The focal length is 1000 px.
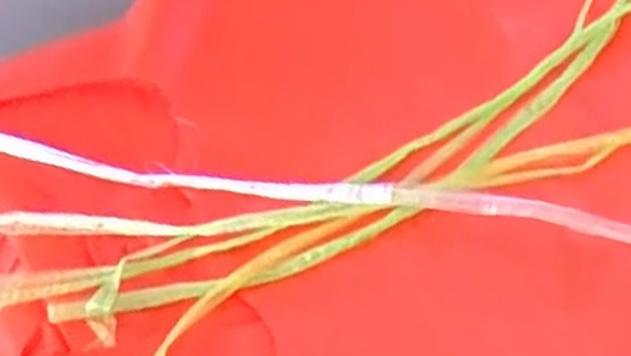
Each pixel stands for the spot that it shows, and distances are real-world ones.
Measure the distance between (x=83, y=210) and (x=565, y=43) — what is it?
0.277 m

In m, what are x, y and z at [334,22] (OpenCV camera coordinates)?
(0.011, -0.089, 0.578)

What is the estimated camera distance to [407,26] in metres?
0.573

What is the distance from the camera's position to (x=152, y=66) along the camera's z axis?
22.57 inches

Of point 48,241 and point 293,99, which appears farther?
point 293,99

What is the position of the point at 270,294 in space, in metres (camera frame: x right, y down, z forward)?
(-0.021, 0.056, 0.479)

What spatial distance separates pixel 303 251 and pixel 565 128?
158 mm

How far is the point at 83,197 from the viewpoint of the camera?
508mm

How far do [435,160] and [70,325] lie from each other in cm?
19.6

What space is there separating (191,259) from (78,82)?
5.66 inches

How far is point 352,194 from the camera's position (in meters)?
0.506

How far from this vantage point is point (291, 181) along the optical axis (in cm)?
51.4

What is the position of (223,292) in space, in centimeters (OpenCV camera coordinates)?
(-4.4, 5.4, 47.7)

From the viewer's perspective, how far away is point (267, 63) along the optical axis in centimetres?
56.4

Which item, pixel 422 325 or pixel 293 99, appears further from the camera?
pixel 293 99

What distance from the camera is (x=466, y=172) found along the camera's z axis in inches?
19.94

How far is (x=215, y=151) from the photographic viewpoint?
1.735 ft

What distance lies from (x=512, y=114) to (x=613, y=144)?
0.055 m

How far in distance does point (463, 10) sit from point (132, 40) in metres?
0.193

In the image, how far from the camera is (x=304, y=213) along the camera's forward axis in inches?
19.82

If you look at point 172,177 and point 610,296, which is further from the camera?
point 172,177
